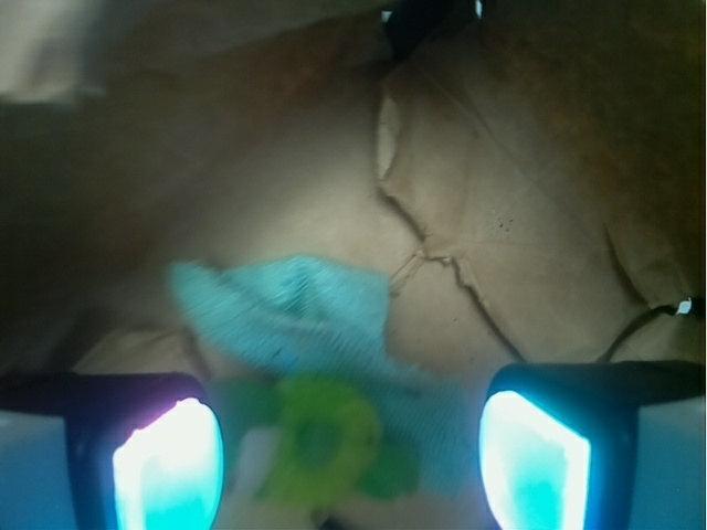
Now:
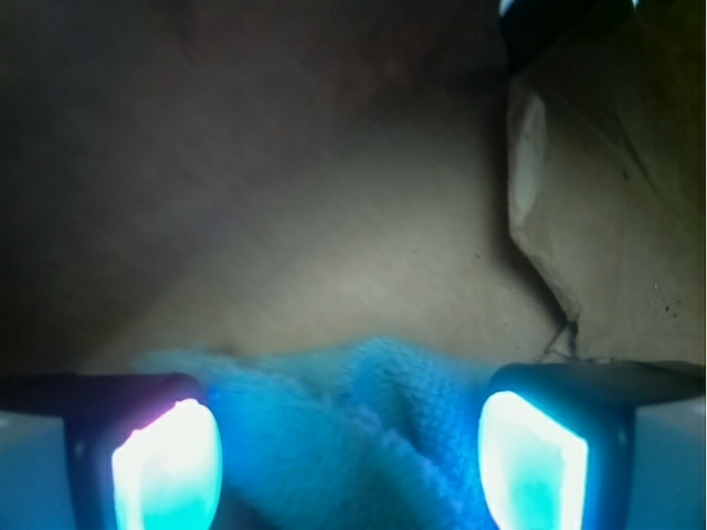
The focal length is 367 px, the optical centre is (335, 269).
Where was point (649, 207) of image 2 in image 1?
[490, 156]
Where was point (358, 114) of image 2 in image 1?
[285, 105]
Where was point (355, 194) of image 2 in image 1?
[287, 160]
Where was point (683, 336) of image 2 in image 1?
[512, 243]
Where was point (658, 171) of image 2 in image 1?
[499, 130]
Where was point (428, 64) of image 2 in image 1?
[333, 64]
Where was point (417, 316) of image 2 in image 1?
[330, 236]
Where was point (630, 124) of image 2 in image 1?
[478, 97]
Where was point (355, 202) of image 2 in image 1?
[287, 165]
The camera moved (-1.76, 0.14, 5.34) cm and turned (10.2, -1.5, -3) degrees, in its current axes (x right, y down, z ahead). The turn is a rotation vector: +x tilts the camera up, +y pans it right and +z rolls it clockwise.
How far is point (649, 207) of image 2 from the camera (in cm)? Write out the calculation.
Match in image 1: (490, 156)
Lens distortion: too large to triangulate
Estimated depth ~ 9.1 cm
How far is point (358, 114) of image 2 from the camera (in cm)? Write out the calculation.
Match in image 1: (285, 105)
Lens distortion: small
With the camera's turn undone = (285, 105) rotated by (-10.2, 1.5, 3) degrees = (304, 177)
Disparity in y = 177 - 114 = 63 px
Pixels from centre = 177 - 269 = -92 px
Depth = (focal length * move down - pixels from centre * move ahead) / disparity = (367 * 0.14 - (-92) * 5.34) / 63 = (51.38 - (-491.28)) / 63 = 542.66 / 63 = 8.6 cm
